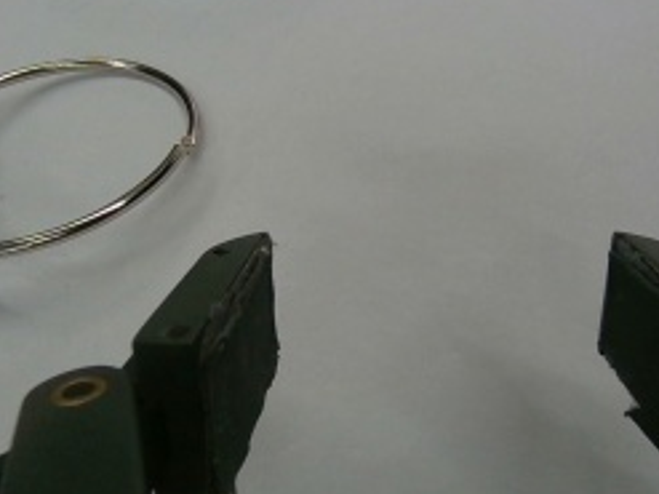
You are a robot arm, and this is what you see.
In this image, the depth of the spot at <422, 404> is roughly 12.9 cm.
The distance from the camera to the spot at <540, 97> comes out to 17.1 cm.
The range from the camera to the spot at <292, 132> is 18.0 cm.
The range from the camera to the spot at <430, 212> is 15.6 cm.
